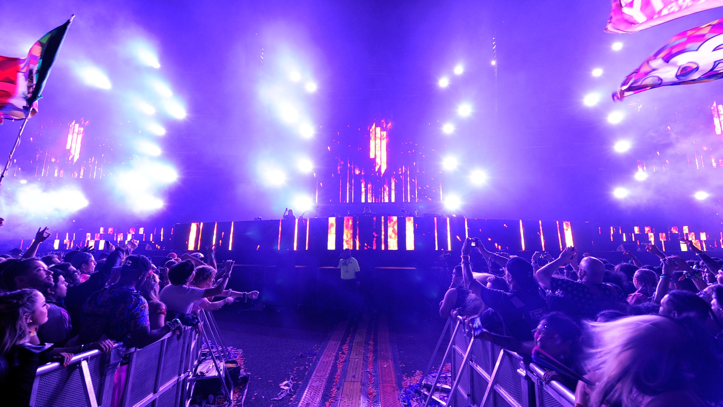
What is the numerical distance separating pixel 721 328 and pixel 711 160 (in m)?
21.7

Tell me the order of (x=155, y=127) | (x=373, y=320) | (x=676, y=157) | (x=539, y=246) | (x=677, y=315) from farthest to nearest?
(x=155, y=127) → (x=676, y=157) → (x=539, y=246) → (x=373, y=320) → (x=677, y=315)

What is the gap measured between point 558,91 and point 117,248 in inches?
851

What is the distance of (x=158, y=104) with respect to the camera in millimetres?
20484

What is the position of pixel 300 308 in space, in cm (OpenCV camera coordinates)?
(-241, 415, 1145)

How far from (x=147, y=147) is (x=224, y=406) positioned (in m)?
23.7

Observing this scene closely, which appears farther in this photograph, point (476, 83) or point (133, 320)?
point (476, 83)

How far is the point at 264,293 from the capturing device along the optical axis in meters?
11.7

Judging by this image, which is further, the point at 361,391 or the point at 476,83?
the point at 476,83

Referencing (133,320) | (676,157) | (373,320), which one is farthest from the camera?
(676,157)

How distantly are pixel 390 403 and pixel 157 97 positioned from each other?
23766 millimetres

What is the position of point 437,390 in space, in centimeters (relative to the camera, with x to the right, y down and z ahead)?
(125, 305, 471)

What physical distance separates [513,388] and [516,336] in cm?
47

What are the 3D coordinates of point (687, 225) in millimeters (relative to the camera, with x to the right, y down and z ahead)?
(18316, 1231, 16219)

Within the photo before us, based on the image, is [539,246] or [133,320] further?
[539,246]

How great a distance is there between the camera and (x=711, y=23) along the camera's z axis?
13.6 feet

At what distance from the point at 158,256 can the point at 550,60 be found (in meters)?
25.2

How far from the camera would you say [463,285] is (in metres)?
4.81

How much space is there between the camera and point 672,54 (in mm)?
4516

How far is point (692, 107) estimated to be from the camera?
1570cm

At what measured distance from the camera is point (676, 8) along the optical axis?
440 centimetres

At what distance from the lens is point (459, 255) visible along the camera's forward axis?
508 inches

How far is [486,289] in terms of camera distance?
10.9 feet
